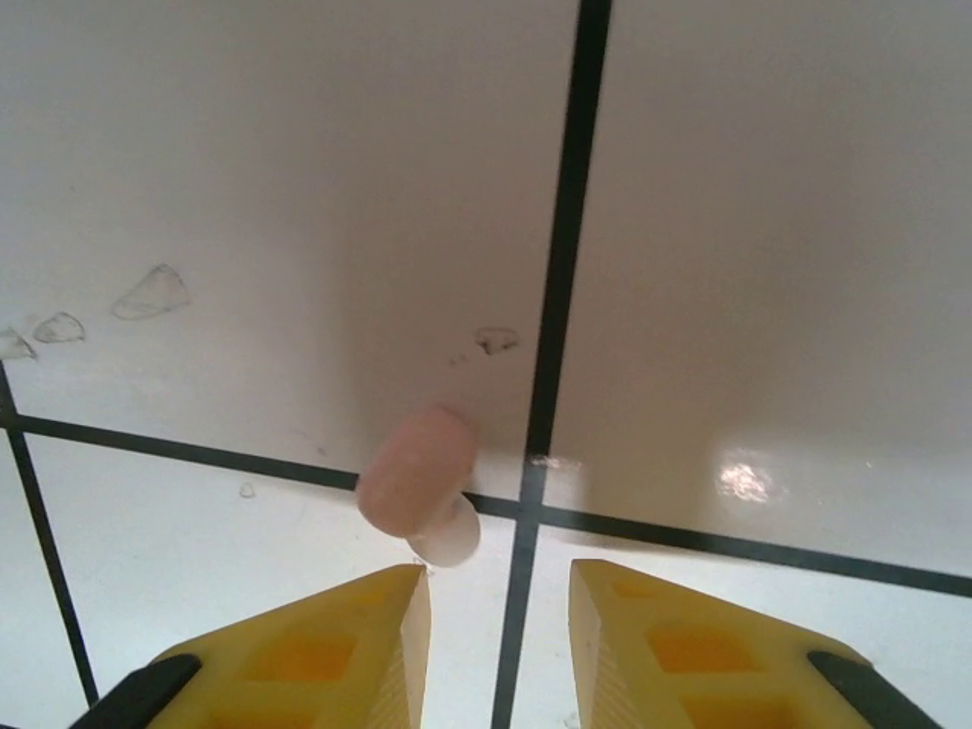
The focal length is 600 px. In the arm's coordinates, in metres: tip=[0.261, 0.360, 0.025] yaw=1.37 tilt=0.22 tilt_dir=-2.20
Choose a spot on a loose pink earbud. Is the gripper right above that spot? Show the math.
Loose pink earbud: at (416, 474)
Where the gripper would land: (511, 544)
Error right in the image ~ -0.015 m
Error up in the image ~ 0.016 m
Image right, in the arm's axes = (cos(yaw), sin(yaw)) = (cos(1.37), sin(1.37)) = (0.199, 0.980)
Image up, in the arm's axes = (-sin(yaw), cos(yaw)) = (-0.980, 0.199)
Move = error right * image right + error up * image up = -0.015 * (0.199, 0.980) + 0.016 * (-0.980, 0.199) = (-0.019, -0.012) m
New position = tip + move = (0.261, 0.360) + (-0.019, -0.012) = (0.242, 0.348) m
Length of the move = sqrt((-0.019)**2 + (-0.012)**2) = 0.022 m
Lined up (within 0.02 m)? 0.022 >= 0.02, so no
